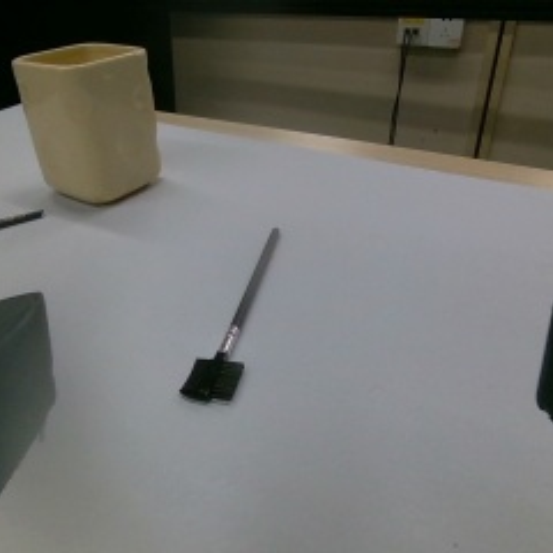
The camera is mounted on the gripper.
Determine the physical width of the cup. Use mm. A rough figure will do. 96
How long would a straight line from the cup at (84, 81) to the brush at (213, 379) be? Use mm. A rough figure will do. 242
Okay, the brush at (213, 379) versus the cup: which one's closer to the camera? brush
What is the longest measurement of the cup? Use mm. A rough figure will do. 140
